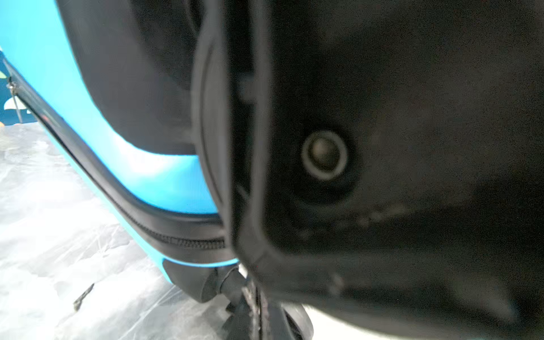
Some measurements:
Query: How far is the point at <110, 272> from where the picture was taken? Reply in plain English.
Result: The point at <110, 272> sits about 18.6 cm away.
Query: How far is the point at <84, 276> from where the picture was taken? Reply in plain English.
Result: The point at <84, 276> sits about 18.0 cm away.
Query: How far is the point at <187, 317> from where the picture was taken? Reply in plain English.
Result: The point at <187, 317> sits about 16.9 cm away.
